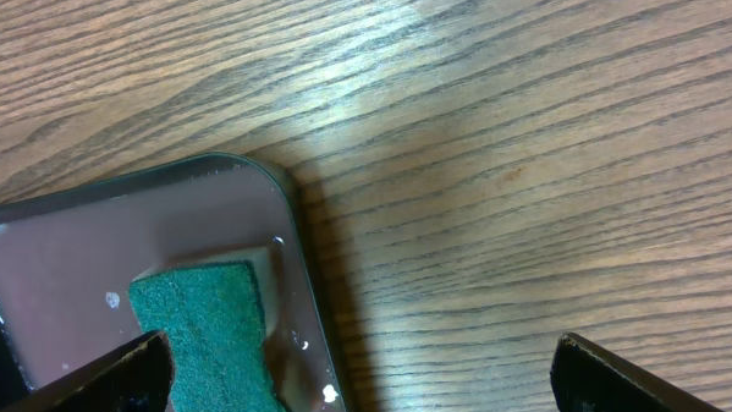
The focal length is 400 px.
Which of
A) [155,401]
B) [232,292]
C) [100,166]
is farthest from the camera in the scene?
[100,166]

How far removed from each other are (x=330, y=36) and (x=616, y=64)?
115mm

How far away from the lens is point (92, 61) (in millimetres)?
170

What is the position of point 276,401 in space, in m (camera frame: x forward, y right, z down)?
(0.165, -0.038, 0.082)

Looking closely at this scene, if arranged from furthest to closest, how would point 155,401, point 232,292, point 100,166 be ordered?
point 100,166, point 232,292, point 155,401

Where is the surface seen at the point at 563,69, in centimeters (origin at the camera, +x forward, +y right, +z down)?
(15.9, 7.9, -5.5)

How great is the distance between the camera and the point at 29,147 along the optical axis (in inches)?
7.13

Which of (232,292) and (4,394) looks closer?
(232,292)

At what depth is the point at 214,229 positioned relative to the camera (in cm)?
18.1

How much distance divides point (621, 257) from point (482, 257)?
0.060 m

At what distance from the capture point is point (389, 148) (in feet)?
0.560

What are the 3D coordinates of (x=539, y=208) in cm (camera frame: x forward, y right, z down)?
(17.2, 7.5, 0.1)

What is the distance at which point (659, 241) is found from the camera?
0.172 meters

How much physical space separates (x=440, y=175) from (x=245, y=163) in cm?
8.4

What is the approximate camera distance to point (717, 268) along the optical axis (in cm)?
17.3

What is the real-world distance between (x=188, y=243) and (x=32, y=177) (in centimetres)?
8.2

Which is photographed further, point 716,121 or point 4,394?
point 4,394

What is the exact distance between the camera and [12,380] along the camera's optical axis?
0.199 m

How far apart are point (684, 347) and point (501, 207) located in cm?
10.9

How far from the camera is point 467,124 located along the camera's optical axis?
0.166m

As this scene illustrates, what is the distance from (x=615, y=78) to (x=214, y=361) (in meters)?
0.199

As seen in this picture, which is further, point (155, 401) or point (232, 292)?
point (232, 292)

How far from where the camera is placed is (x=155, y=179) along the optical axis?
17.6 cm
